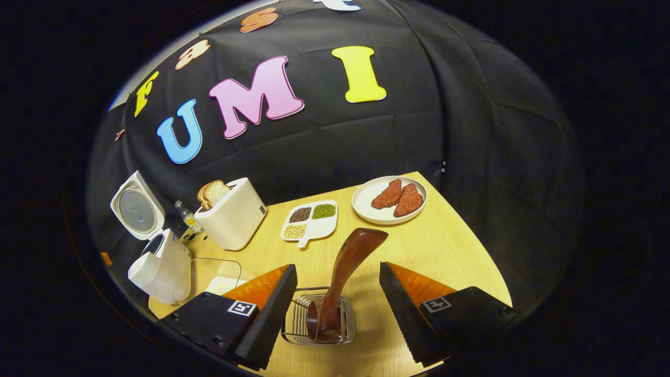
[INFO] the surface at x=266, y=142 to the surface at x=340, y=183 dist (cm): 35
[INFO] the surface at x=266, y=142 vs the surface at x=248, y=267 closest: surface at x=248, y=267
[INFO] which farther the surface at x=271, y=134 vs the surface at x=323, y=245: surface at x=271, y=134
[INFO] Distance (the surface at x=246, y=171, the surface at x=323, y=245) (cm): 49
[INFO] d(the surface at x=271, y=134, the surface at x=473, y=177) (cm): 83
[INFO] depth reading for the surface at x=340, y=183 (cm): 68
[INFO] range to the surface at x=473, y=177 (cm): 51
